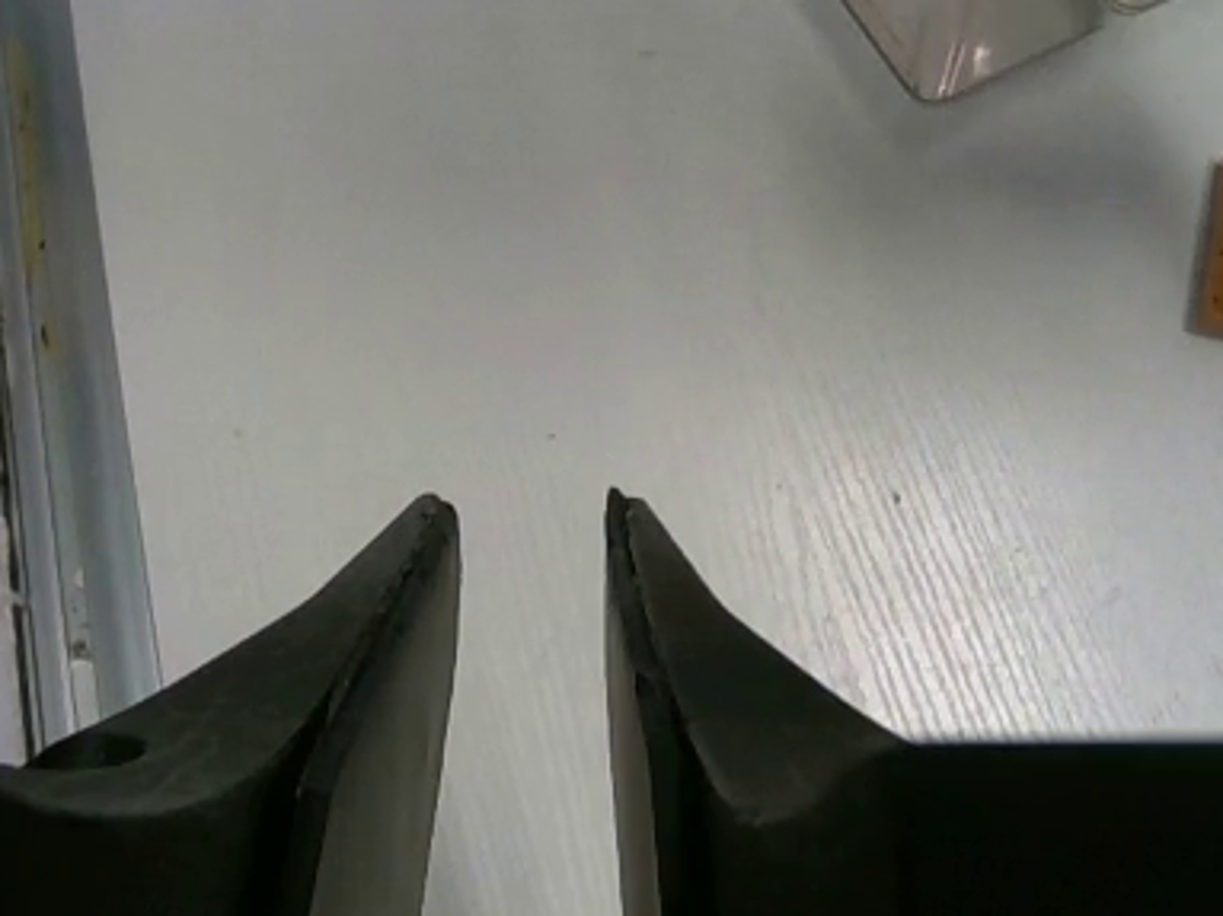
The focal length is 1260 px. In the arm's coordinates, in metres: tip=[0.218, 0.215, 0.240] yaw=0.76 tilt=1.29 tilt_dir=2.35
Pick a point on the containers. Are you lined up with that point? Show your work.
Containers: pixel (934, 36)
Spot straight below the gripper: (619, 757)
Offset right in the picture ≈ 0.103 m
Offset up in the picture ≈ 0.216 m
Picture right, in the arm's axes = (cos(yaw), sin(yaw)) = (cos(0.76), sin(0.76)) = (0.725, 0.689)
Picture up, in the arm's axes = (-sin(yaw), cos(yaw)) = (-0.689, 0.725)
Move = offset right × picture right + offset up × picture up = 0.103 × (0.725, 0.689) + 0.216 × (-0.689, 0.725) = (-0.074, 0.228) m
New position = tip + move = (0.218, 0.215) + (-0.074, 0.228) = (0.144, 0.443) m
Length of the move = √((-0.074)² + 0.228²) = 0.240 m
Lined up (within 0.02 m)? 0.240 ≥ 0.02, so no
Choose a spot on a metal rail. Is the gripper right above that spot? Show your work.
Metal rail: pixel (39, 244)
Spot straight below the gripper: (619, 757)
Offset right in the picture ≈ -0.206 m
Offset up in the picture ≈ 0.177 m
Picture right, in the arm's axes = (cos(yaw), sin(yaw)) = (cos(0.76), sin(0.76)) = (0.725, 0.689)
Picture up, in the arm's axes = (-sin(yaw), cos(yaw)) = (-0.689, 0.725)
Move = offset right × picture right + offset up × picture up = -0.206 × (0.725, 0.689) + 0.177 × (-0.689, 0.725) = (-0.271, -0.014) m
New position = tip + move = (0.218, 0.215) + (-0.271, -0.014) = (-0.053, 0.201) m
Length of the move = √((-0.271)² + (-0.014)²) = 0.271 m
Lined up (within 0.02 m)? 0.271 ≥ 0.02, so no
